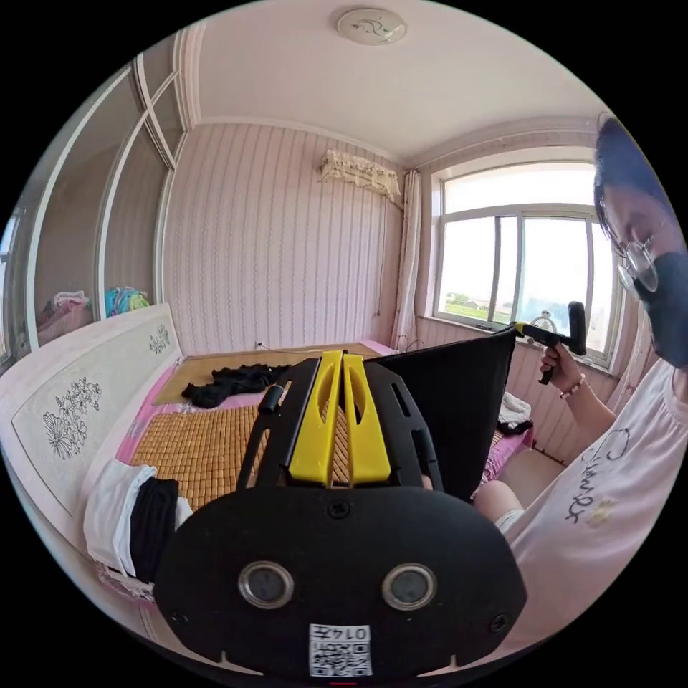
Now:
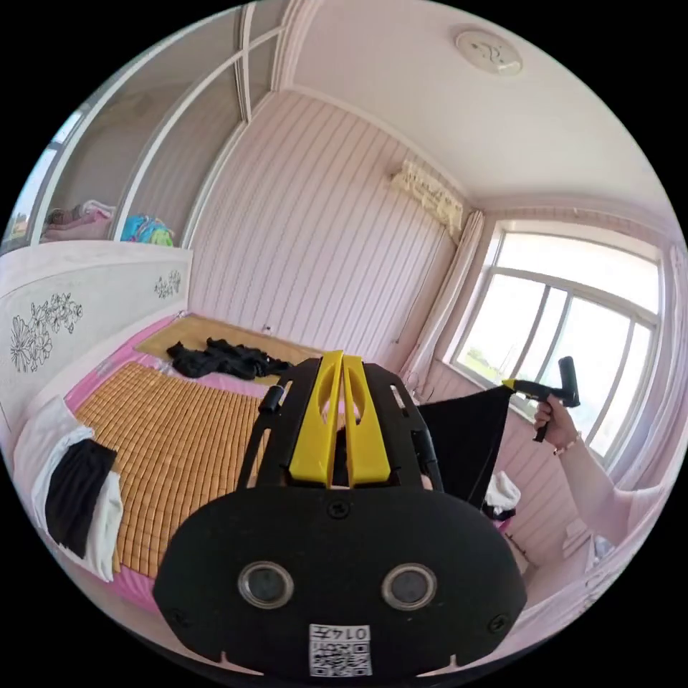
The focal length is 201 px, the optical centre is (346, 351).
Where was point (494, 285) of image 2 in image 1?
[449, 233]
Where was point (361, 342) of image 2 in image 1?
[346, 326]
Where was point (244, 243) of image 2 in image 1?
[211, 278]
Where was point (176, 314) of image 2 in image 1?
[175, 362]
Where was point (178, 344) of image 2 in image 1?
[189, 385]
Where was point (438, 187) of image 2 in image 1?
[366, 163]
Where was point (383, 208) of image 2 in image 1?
[323, 201]
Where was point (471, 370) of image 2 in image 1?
[455, 315]
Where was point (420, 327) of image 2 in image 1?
[395, 294]
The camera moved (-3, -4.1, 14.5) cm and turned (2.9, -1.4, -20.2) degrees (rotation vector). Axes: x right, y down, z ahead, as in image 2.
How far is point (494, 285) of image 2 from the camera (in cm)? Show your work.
Match in image 1: (449, 233)
Lens distortion: too large to triangulate
Depth by eye: about 204.0 cm
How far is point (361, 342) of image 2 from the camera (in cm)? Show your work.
Match in image 1: (346, 326)
Lens distortion: small
With the camera's turn undone = (346, 326) rotated by (-2.9, 1.4, 20.2) degrees = (358, 338)
Parallax in y = 338 - 342 = -4 px, too small to triangulate
Depth by eye: about 238.0 cm
